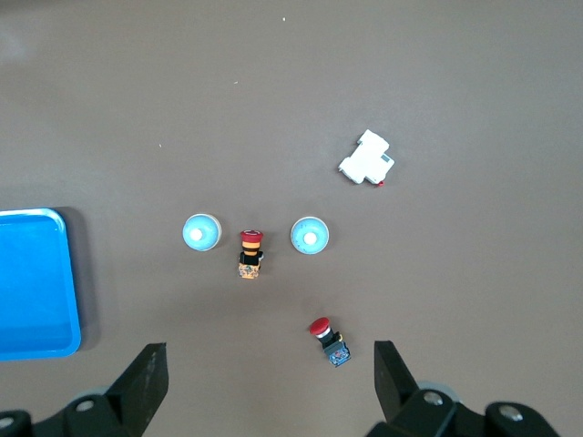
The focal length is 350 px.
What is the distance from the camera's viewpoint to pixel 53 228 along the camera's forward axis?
61.9 centimetres

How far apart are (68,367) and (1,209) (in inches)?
12.24

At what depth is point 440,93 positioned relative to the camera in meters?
0.572

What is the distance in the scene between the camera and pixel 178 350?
2.079ft

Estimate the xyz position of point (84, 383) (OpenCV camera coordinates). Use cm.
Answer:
(-38.9, 30.4, 64.8)

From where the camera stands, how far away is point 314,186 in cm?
59.6

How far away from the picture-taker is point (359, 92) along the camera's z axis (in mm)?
577

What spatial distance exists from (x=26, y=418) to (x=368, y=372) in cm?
60.1

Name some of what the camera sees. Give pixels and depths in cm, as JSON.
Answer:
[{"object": "white blocky breaker", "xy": [367, 157], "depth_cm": 55.4}, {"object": "small red-capped button", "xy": [250, 251], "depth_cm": 58.6}]

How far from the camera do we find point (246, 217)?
60.7 cm

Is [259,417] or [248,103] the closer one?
[248,103]

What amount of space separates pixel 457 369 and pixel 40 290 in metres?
0.758

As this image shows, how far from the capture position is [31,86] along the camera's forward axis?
60.2 centimetres

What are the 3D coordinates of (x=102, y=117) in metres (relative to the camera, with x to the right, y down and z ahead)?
(-0.328, -0.175, 0.601)

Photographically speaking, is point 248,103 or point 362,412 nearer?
point 248,103

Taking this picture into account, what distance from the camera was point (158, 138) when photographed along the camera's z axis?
23.60 inches

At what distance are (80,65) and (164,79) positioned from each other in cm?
14.8
